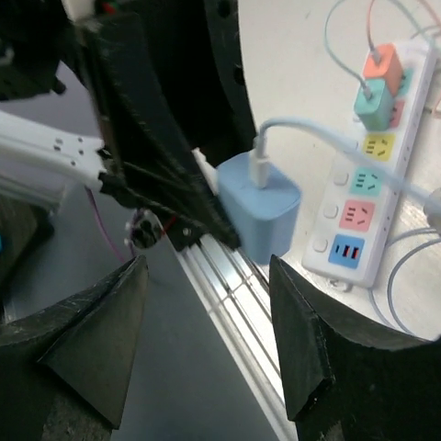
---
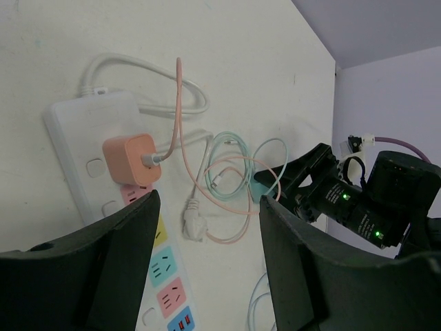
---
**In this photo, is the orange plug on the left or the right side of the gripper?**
left

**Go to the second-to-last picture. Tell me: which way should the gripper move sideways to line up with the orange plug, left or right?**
right

